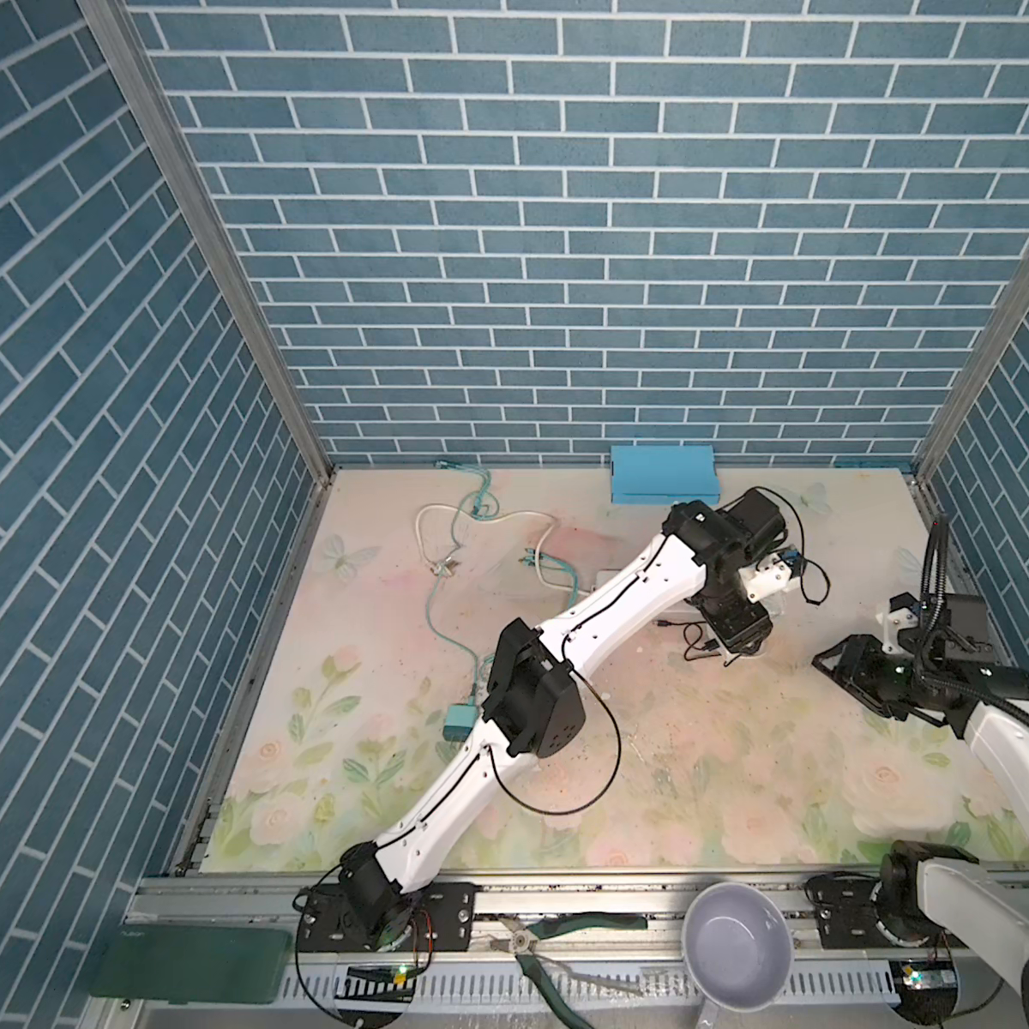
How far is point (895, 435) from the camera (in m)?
1.231
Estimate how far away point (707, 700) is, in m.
0.936
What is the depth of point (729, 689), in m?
0.948
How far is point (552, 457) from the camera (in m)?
1.267
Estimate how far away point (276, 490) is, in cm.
112.2
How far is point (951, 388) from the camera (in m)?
1.144
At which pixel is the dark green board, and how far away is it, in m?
(177, 963), 0.695 m
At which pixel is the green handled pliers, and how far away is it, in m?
(520, 940), 0.725 m
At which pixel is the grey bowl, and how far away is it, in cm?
(737, 941), 73.1 cm
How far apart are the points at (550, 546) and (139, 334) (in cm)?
64.2
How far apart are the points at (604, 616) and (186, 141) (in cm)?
83.3
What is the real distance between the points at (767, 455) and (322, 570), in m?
0.862
